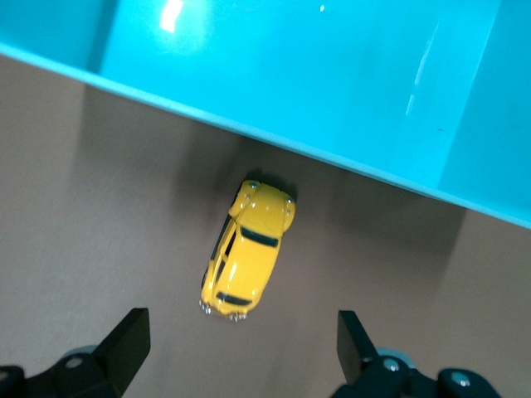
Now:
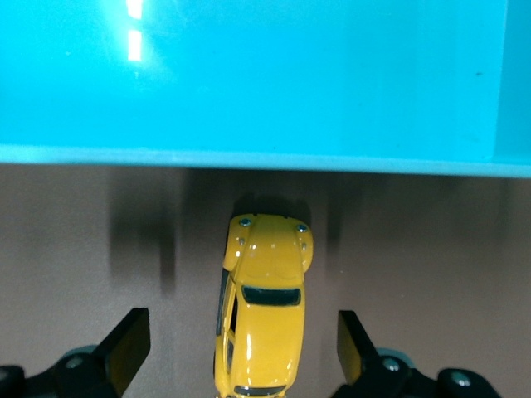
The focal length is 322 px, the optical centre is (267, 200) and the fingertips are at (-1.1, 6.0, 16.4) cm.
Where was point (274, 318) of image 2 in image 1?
[257, 252]
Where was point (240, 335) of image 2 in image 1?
[231, 257]
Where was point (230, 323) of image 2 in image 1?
[225, 249]
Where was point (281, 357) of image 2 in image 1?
[254, 279]
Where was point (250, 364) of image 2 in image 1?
[232, 279]
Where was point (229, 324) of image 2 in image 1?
[224, 250]
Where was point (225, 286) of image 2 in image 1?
[226, 226]
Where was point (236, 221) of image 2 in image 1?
[247, 183]
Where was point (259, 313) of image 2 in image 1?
[248, 246]
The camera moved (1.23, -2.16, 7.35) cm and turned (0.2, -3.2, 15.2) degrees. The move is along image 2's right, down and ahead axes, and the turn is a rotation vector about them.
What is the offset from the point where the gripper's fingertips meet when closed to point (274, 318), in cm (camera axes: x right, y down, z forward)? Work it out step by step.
In image 1: (257, 252)
Lens distortion: small
Without the rotation = (257, 252) rotated by (-0.2, 3.2, -15.2) degrees = (289, 252)
Disparity in y = 252 - 318 = -66 px
Pixels from centre = 252 - 200 = 52 px
Depth = (focal length * move down - pixels from centre * move ahead) / disparity = (322 * (-2.16) - 52 * 7.35) / (-66) = (-695.52 - 382.2) / (-66) = -1077.72 / (-66) = 16.3 cm
Right of the camera = (x - centre x) * depth / focal length = (274 - 267) * 16.3 / 322 = 0.4 cm
Down from the camera = (y - centre y) * depth / focal length = (318 - 200) * 16.3 / 322 = 6.0 cm
From the fingertips = (right, down, depth) - fingertips = (0.4, 6.0, 16.3) - (-1.1, 6.0, 16.4) = (1.5, 0.0, -0.1) cm
If I closed now, would that point be between the fingertips? yes
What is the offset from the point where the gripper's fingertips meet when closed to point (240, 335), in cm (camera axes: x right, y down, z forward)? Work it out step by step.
In image 1: (231, 257)
Lens distortion: small
Without the rotation = (231, 257) rotated by (-0.2, 3.2, -15.2) degrees = (265, 263)
Disparity in y = 263 - 335 = -72 px
Pixels from centre = 263 - 200 = 63 px
Depth = (focal length * move down - pixels from centre * move ahead) / disparity = (322 * (-2.16) - 63 * 7.35) / (-72) = (-695.52 - 463.05) / (-72) = -1158.57 / (-72) = 16.1 cm
Right of the camera = (x - centre x) * depth / focal length = (240 - 267) * 16.1 / 322 = -1.4 cm
Down from the camera = (y - centre y) * depth / focal length = (335 - 200) * 16.1 / 322 = 6.8 cm
From the fingertips = (right, down, depth) - fingertips = (-1.4, 6.8, 16.1) - (-1.1, 6.0, 16.4) = (-0.3, 0.8, -0.3) cm
If I closed now, would that point be between the fingertips? yes
